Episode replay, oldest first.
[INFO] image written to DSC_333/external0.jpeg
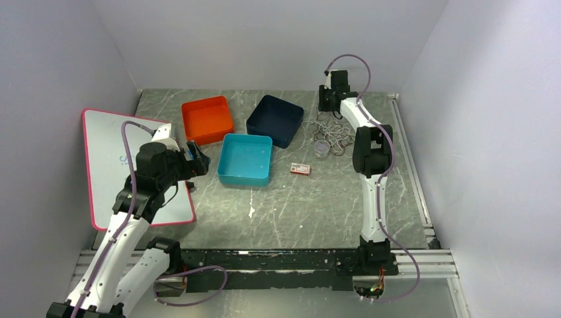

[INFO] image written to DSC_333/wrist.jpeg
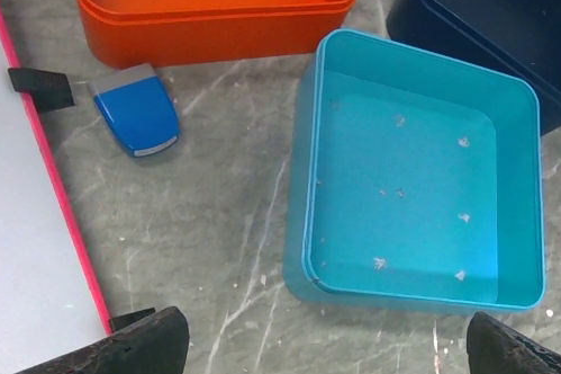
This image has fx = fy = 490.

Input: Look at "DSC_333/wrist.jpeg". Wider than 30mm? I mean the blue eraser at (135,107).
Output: yes
